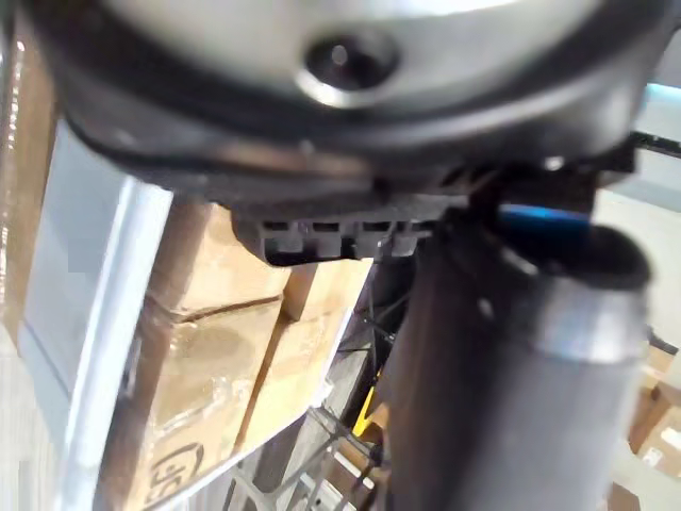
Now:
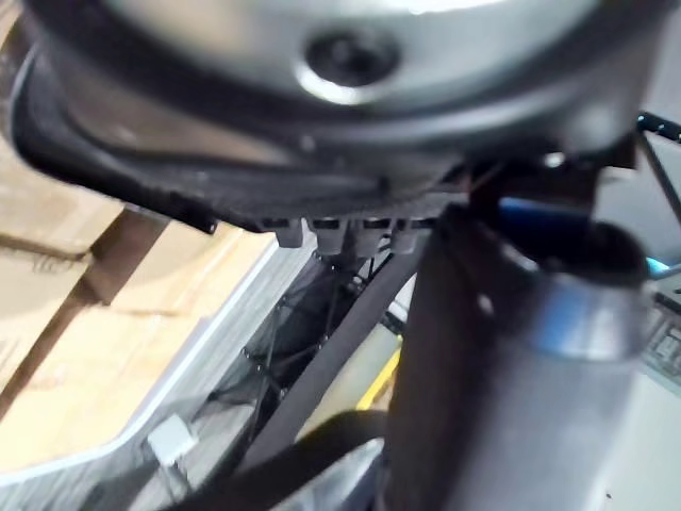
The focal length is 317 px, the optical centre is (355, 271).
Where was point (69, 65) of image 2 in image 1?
on the gripper
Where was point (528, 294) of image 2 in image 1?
on the gripper
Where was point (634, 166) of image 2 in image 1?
on the gripper
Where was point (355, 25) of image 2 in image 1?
moved
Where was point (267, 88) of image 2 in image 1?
on the gripper
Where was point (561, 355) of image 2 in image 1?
moved
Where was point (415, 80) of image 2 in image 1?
moved
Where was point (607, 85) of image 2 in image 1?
on the gripper
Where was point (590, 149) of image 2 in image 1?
on the gripper
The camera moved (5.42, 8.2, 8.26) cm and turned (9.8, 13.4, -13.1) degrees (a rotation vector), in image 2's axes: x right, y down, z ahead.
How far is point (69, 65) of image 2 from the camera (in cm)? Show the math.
Same point in image 1: it moves with the camera, so can't triangulate
Estimated depth: about 4.6 cm
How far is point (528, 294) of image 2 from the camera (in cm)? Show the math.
Same point in image 1: it moves with the camera, so can't triangulate
Estimated depth: about 4.3 cm
